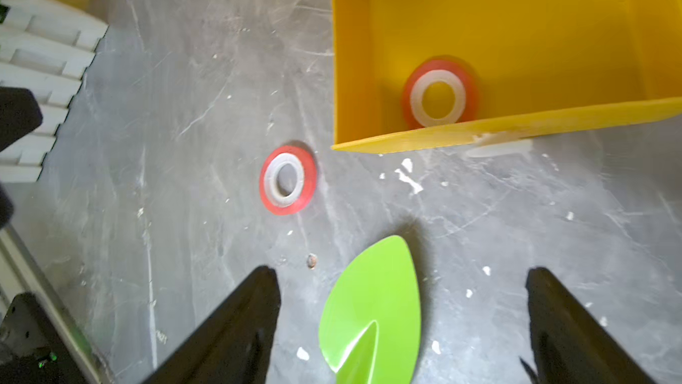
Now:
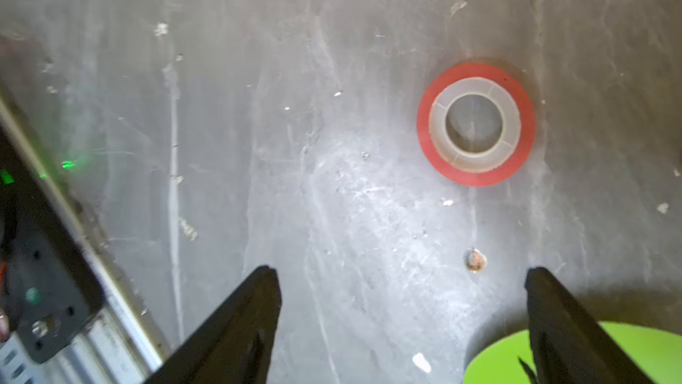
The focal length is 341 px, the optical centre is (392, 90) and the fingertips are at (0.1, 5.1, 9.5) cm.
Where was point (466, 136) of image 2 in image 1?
[288, 189]
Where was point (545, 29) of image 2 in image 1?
[306, 117]
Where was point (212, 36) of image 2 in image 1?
[165, 201]
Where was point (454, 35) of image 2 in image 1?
[271, 140]
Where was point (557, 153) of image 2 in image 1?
[330, 174]
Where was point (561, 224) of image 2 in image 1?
[343, 212]
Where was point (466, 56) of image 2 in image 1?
[276, 148]
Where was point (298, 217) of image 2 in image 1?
[219, 288]
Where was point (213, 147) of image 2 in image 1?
[170, 269]
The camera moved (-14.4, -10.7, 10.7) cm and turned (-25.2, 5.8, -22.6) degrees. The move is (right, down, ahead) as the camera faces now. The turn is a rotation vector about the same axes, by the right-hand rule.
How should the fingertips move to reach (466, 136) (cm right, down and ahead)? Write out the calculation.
Match in image 1: (288, 189)
Lens distortion: small
Without the rotation = (288, 189) rotated by (25.2, -5.8, 22.6) degrees = (248, -16)
Disparity in x = 248 − 466 = -218 px
Pixels from centre = 248 − 392 = -144 px
Depth = (focal length × move right − pixels from centre × move ahead) / disparity = (341 × (-14.4) − (-144) × 10.7) / (-218) = (-4910.4 − (-1540.8)) / (-218) = -3369.6 / (-218) = 15.5 cm
Right of the camera = (x − centre x) × depth / focal length = (466 − 392) × 15.5 / 341 = 3.4 cm
Down from the camera = (y − centre y) × depth / focal length = (136 − 90) × 15.5 / 341 = 2.1 cm
From the fingertips = (right, down, depth) − fingertips = (3.4, 2.1, 15.5) − (0.1, 5.1, 9.5) = (3.3, -3.0, 6.0) cm
Would closing now pinch that exact spot? no
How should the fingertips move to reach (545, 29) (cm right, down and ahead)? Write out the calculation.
Match in image 1: (306, 117)
Lens distortion: small
Without the rotation = (306, 117) rotated by (25.2, -5.8, 22.6) degrees = (287, -85)
Disparity in x = 287 − 545 = -258 px
Pixels from centre = 287 − 392 = -105 px
Depth = (focal length × move right − pixels from centre × move ahead) / disparity = (341 × (-14.4) − (-105) × 10.7) / (-258) = (-4910.4 − (-1123.5)) / (-258) = -3786.9 / (-258) = 14.7 cm
Right of the camera = (x − centre x) × depth / focal length = (545 − 392) × 14.7 / 341 = 6.6 cm
Down from the camera = (y − centre y) × depth / focal length = (29 − 90) × 14.7 / 341 = -2.6 cm
From the fingertips = (right, down, depth) − fingertips = (6.6, -2.6, 14.7) − (0.1, 5.1, 9.5) = (6.5, -7.7, 5.2) cm
Would closing now pinch that exact spot? no
